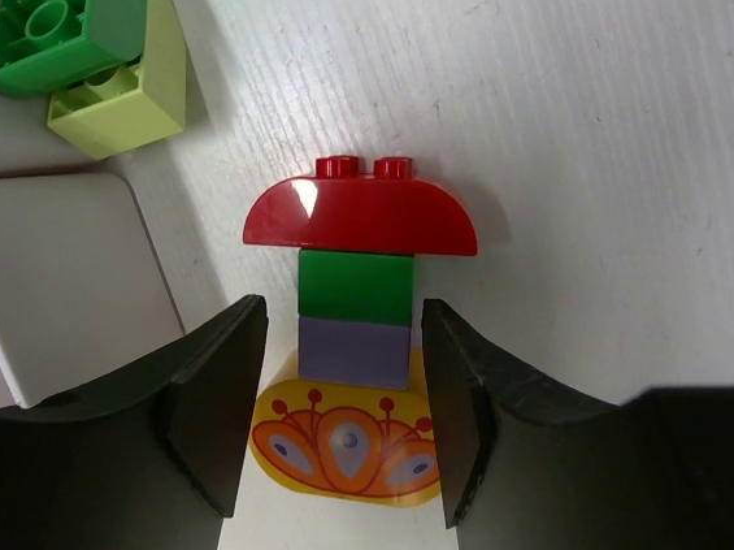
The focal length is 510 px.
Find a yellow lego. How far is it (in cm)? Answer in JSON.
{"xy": [129, 105], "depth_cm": 13.7}
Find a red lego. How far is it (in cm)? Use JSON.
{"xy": [342, 208], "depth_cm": 13.6}
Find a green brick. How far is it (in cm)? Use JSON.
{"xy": [342, 286], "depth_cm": 13.9}
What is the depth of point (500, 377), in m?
0.087
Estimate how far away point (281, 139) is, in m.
0.165
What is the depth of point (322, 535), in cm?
19.7
